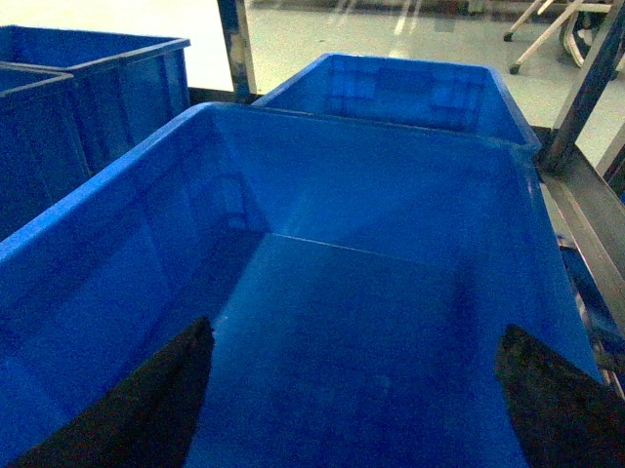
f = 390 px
Q1. Measured from the camera, is the point at (408, 258) farther than the point at (569, 409)?
A1. yes

Q2. The point at (125, 253) is how far from the camera (centimetres)? A rough figure will do.
A2. 32 cm

Q3. Estimate how far from the lens the point at (365, 275) is. Give it in centimetres. A rough figure will do.
A3. 45 cm

Q4. Guess how far the point at (545, 295) is from the lens. Give it in centimetres. A rough figure will do.
A4. 22 cm

Q5. camera to the point at (551, 407) distance pls
Give it in centimetres. A rough figure will do.
A5. 8 cm

